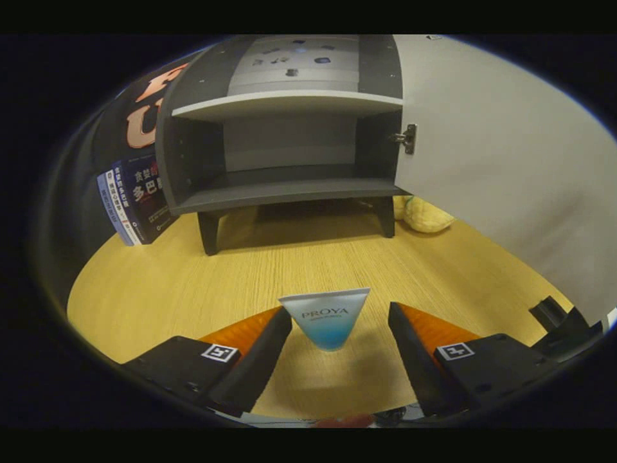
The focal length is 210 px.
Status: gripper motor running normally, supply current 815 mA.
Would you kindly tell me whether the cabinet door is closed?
No, the cabinet door is standing open.
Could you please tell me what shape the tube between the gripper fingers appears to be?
It looks roughly triangular, wide at the top edge and narrowing towards the bottom.
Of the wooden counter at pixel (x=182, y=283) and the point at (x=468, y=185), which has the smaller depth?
the point at (x=468, y=185)
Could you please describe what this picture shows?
A wide-angle view shows a gripper around a white and blue tube on a wood-toned surface, with an open cabinet on legs behind it and books standing to the left.
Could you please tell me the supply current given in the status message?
815 mA
